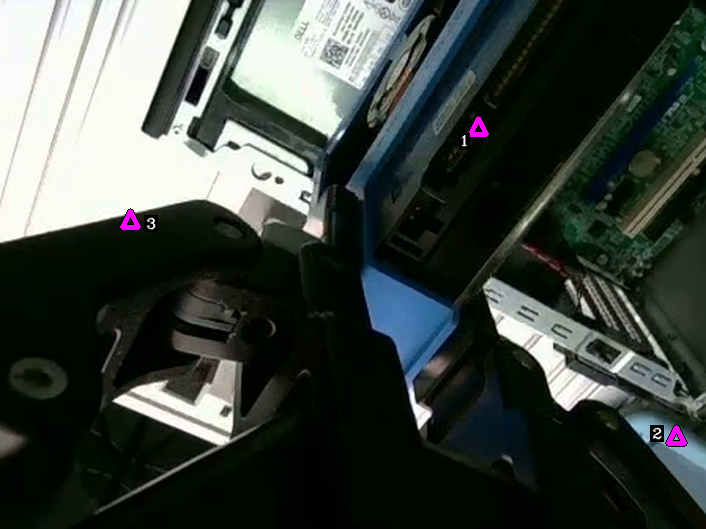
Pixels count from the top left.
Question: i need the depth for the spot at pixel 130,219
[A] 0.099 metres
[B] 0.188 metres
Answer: A

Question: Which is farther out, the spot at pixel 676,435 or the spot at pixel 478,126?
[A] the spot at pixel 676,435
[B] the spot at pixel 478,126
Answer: A

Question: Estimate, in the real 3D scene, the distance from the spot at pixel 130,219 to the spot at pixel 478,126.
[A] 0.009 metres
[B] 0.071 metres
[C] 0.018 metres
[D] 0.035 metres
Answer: B

